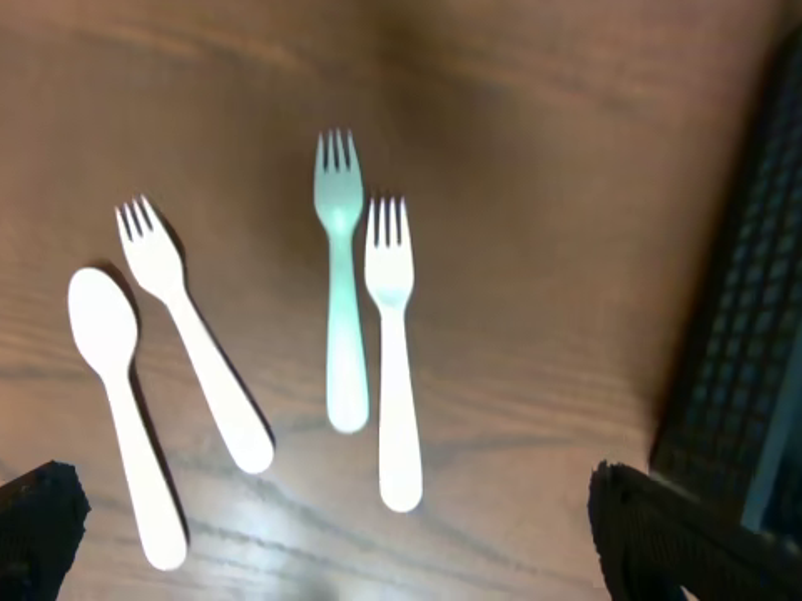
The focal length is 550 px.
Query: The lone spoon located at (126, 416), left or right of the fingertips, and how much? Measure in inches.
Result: left 4.3
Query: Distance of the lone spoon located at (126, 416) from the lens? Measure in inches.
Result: 11.3
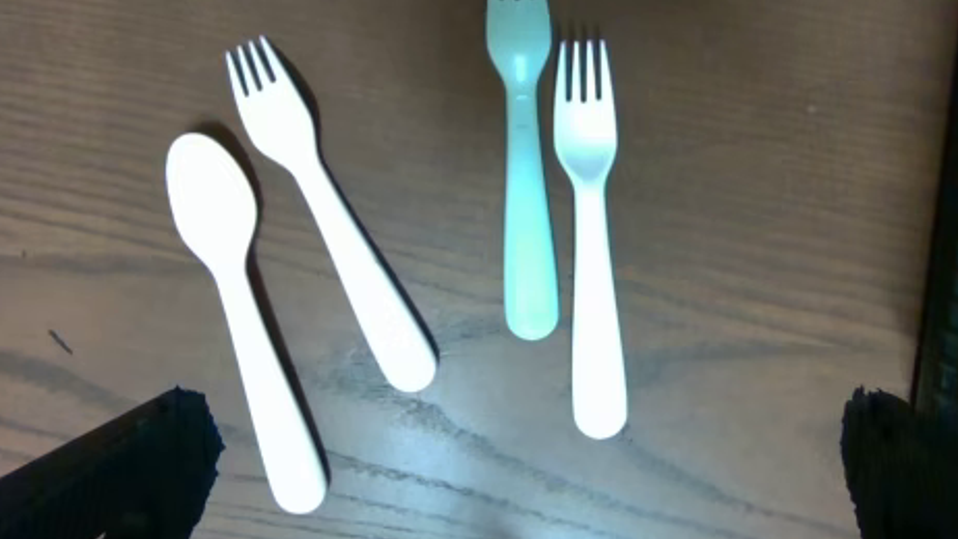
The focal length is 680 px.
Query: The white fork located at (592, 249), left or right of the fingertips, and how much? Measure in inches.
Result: right 1.1
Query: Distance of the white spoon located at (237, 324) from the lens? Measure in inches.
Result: 10.9
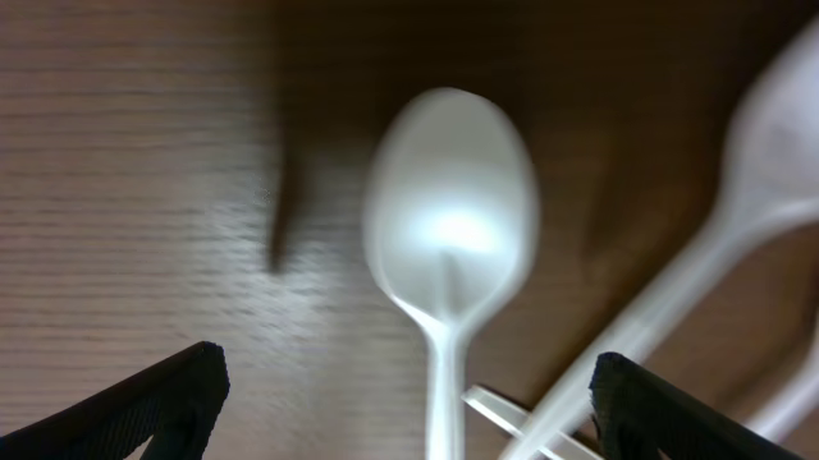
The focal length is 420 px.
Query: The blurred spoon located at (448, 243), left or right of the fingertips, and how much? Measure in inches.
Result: right 0.4
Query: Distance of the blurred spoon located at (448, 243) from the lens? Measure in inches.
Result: 4.2
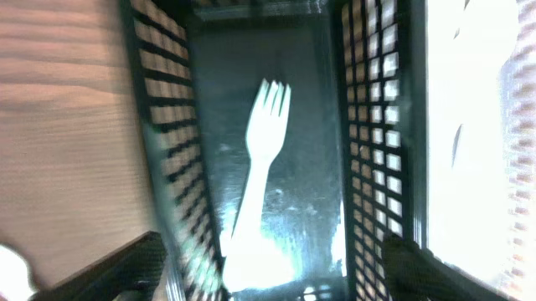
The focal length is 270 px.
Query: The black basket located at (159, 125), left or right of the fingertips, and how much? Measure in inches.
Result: left 2.0
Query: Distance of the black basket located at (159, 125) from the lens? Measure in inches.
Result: 5.0
